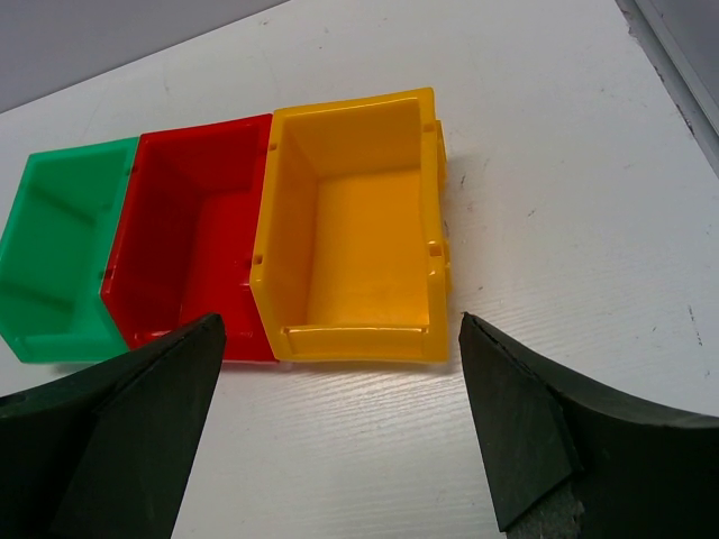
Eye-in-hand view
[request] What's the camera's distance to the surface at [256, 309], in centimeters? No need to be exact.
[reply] 29 centimeters.
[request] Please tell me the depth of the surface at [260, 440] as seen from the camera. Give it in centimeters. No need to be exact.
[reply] 32 centimeters.
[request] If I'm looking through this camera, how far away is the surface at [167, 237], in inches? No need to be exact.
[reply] 15 inches.
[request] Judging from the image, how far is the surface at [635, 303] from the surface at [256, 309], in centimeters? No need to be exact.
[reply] 25 centimeters.
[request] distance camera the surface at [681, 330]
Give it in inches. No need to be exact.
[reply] 11 inches.
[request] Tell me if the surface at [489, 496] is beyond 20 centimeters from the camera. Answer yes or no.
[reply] Yes.
